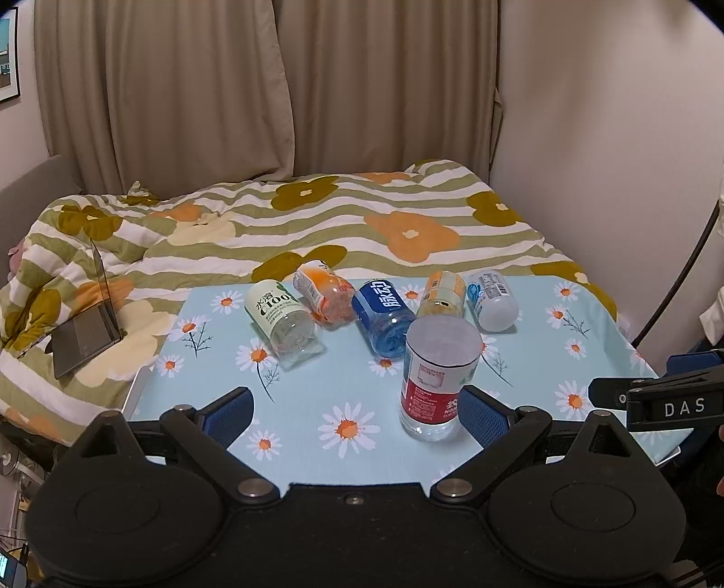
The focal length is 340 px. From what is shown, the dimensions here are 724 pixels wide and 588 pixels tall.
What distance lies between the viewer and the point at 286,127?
3.936 feet

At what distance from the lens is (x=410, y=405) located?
298 mm

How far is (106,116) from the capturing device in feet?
3.438

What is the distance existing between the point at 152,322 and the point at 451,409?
71.8 centimetres

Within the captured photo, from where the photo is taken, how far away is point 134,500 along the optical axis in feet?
0.158

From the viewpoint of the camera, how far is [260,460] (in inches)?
12.12

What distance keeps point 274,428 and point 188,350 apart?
17.7 centimetres

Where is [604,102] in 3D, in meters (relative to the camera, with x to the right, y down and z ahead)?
(0.768, -0.648, 0.663)

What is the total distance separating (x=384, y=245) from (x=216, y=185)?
87.2cm

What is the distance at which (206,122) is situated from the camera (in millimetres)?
1197

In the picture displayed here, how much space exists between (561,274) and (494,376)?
43.4 centimetres

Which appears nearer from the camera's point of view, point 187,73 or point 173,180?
point 187,73

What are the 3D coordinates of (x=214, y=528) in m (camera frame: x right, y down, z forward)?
(-0.024, 0.037, 0.046)

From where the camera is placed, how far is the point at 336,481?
294mm

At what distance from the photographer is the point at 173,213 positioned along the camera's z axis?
3.458 feet

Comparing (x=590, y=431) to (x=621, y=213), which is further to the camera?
(x=621, y=213)

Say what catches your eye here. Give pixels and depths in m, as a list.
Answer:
- bed (362,217): 0.986 m
- daisy-print table (317,407): 0.358 m
- laptop (86,326): 0.702 m
- red label (430,402): 0.280 m

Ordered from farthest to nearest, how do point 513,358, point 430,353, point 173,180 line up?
point 173,180
point 513,358
point 430,353
